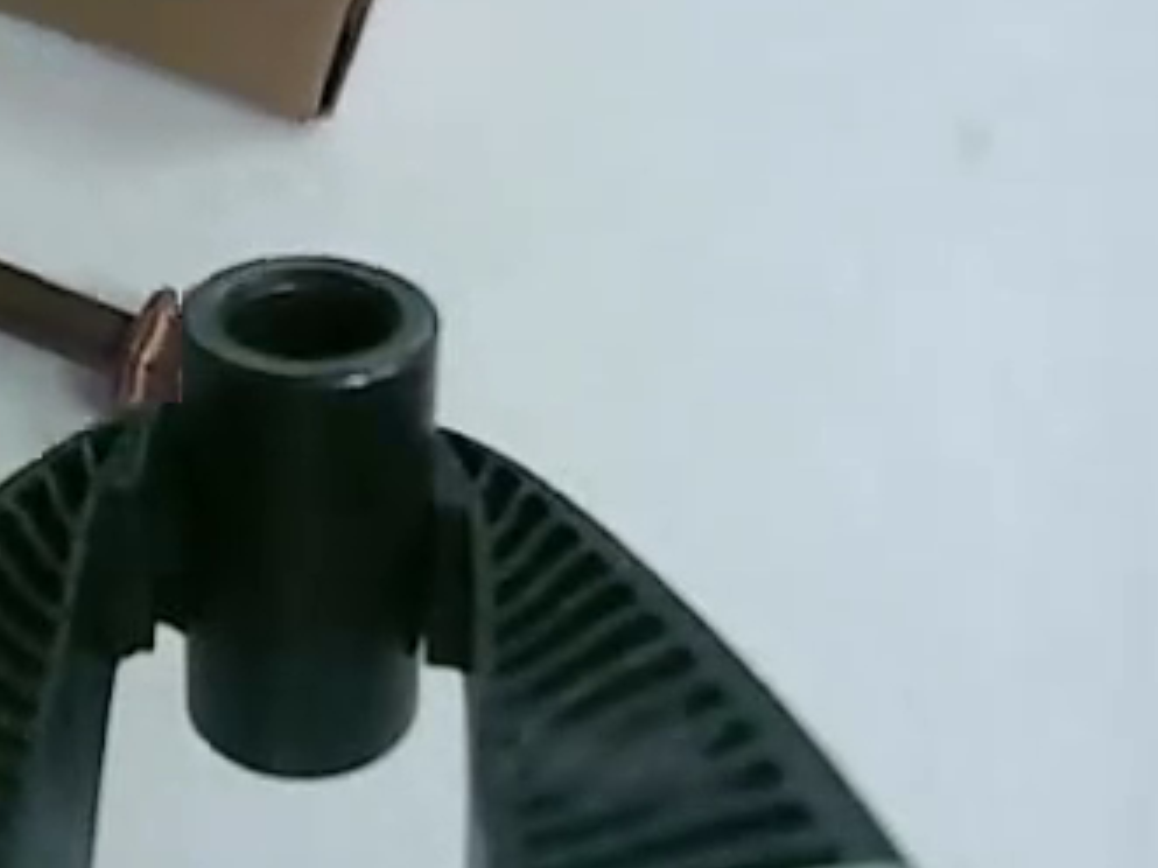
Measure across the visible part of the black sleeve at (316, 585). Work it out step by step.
Real span: about 4.4 cm
Opposite edges: (316, 257), (316, 778)
Span in the image = 778 - 257 = 521 px
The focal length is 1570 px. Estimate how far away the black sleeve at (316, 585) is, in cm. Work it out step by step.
Depth = focal length * real span / span in the image = 1570 * 4.4 / 521 = 13.3 cm
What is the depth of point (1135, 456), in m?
0.276
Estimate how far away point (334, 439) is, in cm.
11.9
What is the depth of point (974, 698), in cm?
24.2
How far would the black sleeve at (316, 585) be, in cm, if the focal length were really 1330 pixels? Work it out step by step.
Depth = focal length * real span / span in the image = 1330 * 4.4 / 521 = 11.2 cm
